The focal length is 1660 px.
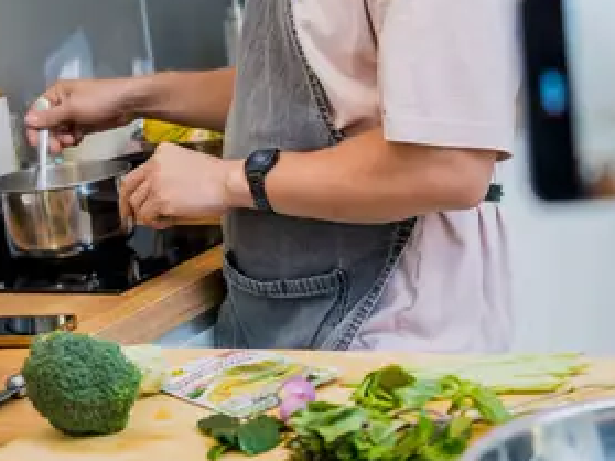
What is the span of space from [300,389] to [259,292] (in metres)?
0.49

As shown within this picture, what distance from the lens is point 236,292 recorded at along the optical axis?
1932 mm

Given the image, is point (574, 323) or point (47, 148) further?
point (574, 323)

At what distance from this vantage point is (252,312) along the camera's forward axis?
191cm

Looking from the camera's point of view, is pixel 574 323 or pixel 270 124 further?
pixel 574 323

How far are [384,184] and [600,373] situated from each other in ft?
1.13

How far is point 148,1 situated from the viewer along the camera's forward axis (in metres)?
2.84

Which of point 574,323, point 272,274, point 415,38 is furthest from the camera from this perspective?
point 574,323

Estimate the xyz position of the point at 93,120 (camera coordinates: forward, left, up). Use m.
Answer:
(2.14, 0.28, 0.14)

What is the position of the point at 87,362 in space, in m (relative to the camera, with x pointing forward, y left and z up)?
(1.38, 0.18, -0.11)

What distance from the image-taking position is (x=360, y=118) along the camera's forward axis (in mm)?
1733

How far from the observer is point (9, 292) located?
2.04 m

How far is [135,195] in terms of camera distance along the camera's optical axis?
1845mm

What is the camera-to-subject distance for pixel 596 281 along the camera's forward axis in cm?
282

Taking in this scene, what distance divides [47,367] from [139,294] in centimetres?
58

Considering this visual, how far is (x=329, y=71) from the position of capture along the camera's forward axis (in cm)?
173

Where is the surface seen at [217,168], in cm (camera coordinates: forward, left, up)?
(180, 10, 7)

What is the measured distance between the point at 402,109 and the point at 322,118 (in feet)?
0.65

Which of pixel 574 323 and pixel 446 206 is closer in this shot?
pixel 446 206

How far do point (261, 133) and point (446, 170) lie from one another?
0.91 feet

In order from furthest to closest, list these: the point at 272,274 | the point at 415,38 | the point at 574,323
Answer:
1. the point at 574,323
2. the point at 272,274
3. the point at 415,38

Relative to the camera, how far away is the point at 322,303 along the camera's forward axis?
1840 millimetres

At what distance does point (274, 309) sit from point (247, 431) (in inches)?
22.1
